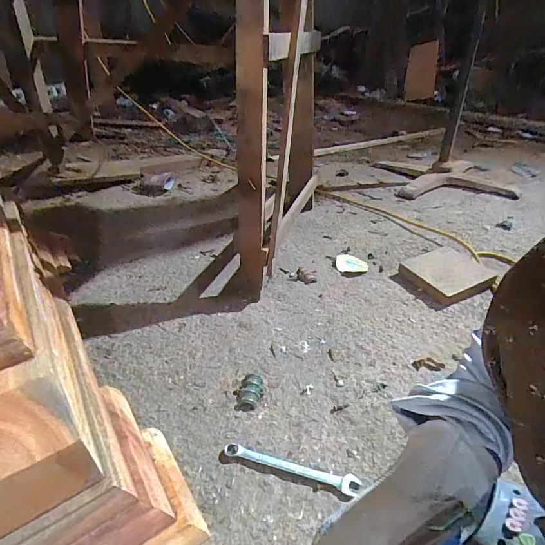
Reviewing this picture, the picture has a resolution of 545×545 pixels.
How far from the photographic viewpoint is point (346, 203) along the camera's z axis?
1.25 meters

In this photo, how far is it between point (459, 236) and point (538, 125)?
175.7cm

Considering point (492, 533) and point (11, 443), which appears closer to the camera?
point (11, 443)

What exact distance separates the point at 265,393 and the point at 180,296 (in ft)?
1.04

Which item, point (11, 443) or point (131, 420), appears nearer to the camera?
point (11, 443)

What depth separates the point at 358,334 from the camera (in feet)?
2.32

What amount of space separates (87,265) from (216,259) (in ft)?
0.97

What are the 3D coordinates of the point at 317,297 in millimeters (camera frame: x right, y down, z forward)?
(96, 53, 804)

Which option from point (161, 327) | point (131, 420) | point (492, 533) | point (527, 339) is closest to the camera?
point (527, 339)

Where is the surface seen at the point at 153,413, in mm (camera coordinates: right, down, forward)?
(-175, 208, 551)

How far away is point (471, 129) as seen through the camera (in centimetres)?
214.3

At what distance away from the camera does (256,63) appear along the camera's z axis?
0.59 meters

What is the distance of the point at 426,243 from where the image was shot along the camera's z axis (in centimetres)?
101.9

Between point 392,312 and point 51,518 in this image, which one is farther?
point 392,312

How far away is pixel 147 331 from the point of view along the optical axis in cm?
70.1

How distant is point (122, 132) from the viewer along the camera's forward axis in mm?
2089

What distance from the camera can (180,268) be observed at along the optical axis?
88.2 centimetres

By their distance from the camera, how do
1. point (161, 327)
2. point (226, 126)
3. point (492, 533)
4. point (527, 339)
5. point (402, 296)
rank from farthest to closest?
point (226, 126)
point (402, 296)
point (161, 327)
point (492, 533)
point (527, 339)

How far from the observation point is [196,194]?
1358 mm

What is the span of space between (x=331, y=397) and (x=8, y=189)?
133.6 centimetres

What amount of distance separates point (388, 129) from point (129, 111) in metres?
1.71

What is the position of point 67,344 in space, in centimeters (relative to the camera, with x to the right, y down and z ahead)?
(-28.4, 10.0, 51.9)

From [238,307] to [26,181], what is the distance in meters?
1.05
